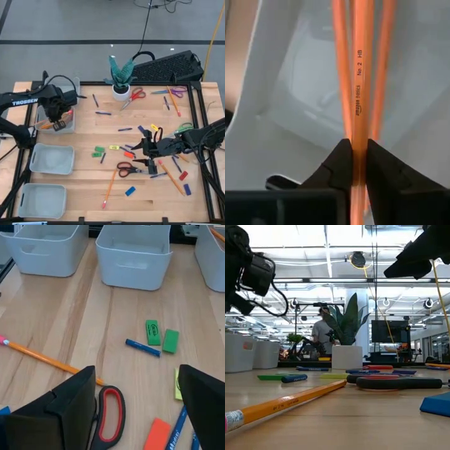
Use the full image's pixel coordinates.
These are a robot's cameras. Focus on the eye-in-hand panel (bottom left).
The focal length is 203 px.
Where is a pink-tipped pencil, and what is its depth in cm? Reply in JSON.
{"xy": [44, 357], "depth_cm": 28.9}
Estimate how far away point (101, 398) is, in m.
0.25
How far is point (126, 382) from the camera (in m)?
0.28
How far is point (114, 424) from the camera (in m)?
0.24
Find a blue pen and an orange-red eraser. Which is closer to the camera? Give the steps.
Blue pen: pixel (142, 347), depth ≈ 30.7 cm
Orange-red eraser: pixel (157, 434), depth ≈ 23.0 cm
Depths: 23.0 < 30.7
Closer to the camera: orange-red eraser
